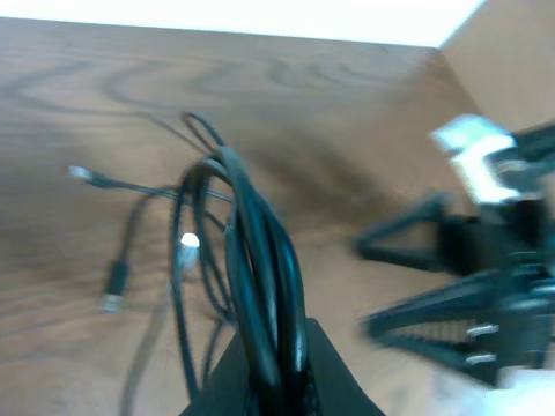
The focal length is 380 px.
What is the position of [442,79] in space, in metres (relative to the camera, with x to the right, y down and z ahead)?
(0.380, -0.297, 0.860)

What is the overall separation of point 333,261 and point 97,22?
0.403 meters

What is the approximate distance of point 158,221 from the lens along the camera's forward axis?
36.7 cm

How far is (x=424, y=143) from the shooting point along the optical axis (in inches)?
26.96

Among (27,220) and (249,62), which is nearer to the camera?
(27,220)

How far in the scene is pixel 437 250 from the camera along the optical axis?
0.880 feet

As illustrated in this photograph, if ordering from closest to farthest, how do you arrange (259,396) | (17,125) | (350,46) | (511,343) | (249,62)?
(259,396)
(511,343)
(17,125)
(249,62)
(350,46)

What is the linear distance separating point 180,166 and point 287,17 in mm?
348

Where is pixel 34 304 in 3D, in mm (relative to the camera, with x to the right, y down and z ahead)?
(-187, 74, 287)

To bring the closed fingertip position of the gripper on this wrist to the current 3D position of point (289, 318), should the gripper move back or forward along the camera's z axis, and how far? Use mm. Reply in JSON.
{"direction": "back", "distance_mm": 21}

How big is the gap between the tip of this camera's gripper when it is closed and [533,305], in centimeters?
15.3

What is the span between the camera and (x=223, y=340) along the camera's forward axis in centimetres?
34.5

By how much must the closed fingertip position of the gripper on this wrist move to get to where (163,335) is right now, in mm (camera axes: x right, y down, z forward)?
(-97, 76, 226)

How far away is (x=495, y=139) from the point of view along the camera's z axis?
0.183 meters

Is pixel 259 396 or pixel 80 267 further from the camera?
pixel 80 267

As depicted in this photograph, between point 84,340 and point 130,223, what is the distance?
108 mm

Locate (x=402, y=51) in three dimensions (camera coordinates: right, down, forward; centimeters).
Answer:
(27.8, -34.7, 82.7)

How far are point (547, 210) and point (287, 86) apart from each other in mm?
432

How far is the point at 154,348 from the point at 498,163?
0.936ft

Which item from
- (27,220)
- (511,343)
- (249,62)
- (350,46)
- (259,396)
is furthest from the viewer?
(350,46)

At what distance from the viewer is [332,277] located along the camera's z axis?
43.9 centimetres

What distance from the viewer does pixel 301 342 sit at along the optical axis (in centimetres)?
7.3

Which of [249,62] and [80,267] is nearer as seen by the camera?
[80,267]

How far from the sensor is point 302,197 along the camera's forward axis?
0.474 meters

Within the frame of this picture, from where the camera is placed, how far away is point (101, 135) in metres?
0.380

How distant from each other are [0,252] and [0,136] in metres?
0.110

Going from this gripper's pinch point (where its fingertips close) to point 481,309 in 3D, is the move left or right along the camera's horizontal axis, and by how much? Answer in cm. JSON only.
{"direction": "right", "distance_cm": 9.9}
